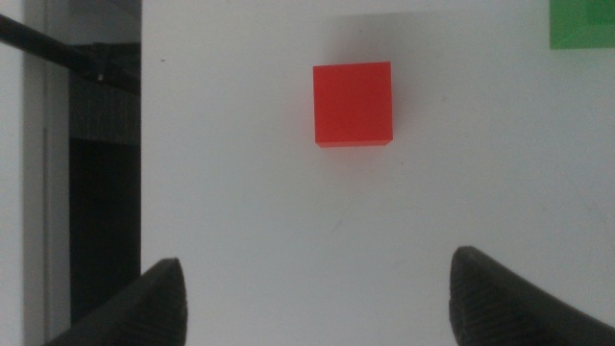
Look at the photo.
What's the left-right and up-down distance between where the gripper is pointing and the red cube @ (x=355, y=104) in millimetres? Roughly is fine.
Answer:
26 millimetres right / 15 millimetres up
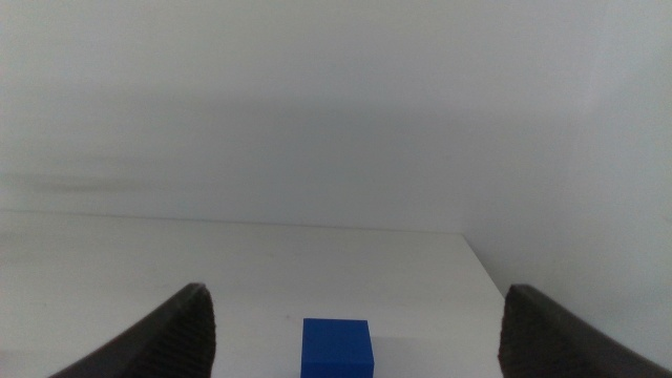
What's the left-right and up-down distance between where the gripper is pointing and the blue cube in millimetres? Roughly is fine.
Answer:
7 millimetres left / 153 millimetres down
